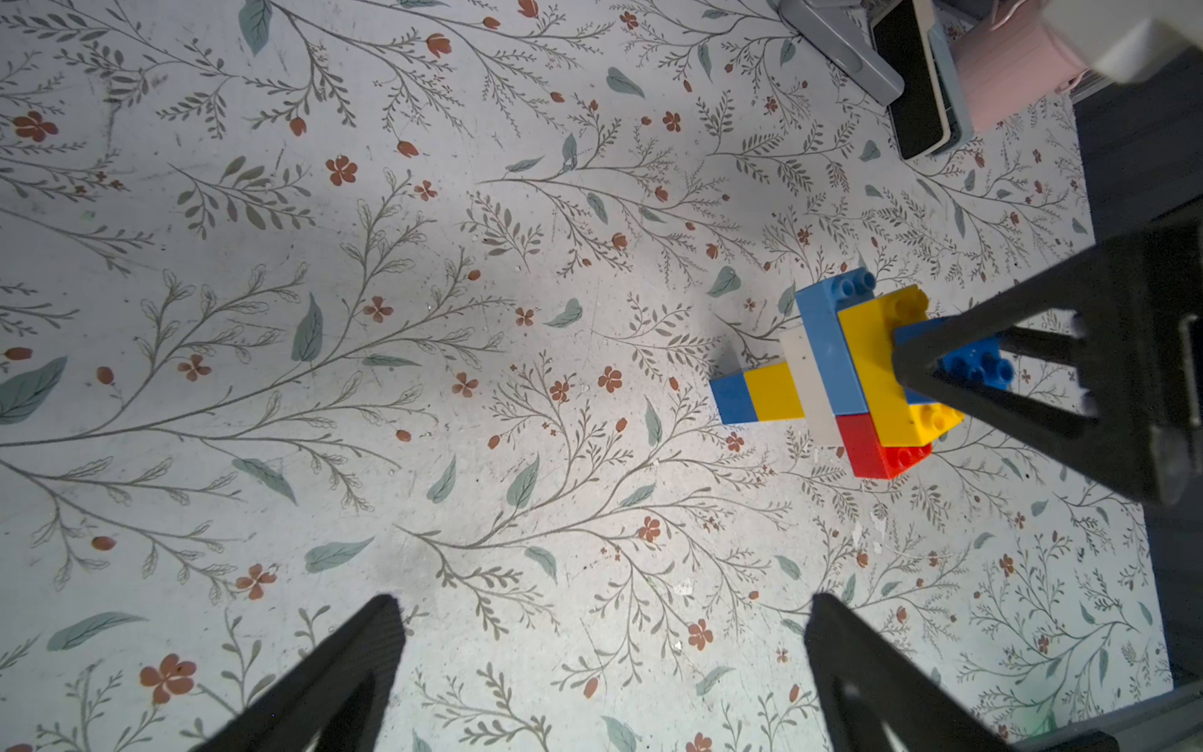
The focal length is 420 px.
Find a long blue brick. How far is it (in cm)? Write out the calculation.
Pixel: (733, 398)
Edge pixels: (726, 376), (740, 422)
Apparent span = sqrt((740 - 726)**2 + (422 - 376)**2) = 48 px
Real span ~ 3.1 cm
Depth = focal length * real span / apparent span = 420 * 3.1 / 48 = 27.1 cm
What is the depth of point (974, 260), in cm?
43.7
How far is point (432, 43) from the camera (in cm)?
27.2
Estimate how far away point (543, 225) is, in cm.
28.1
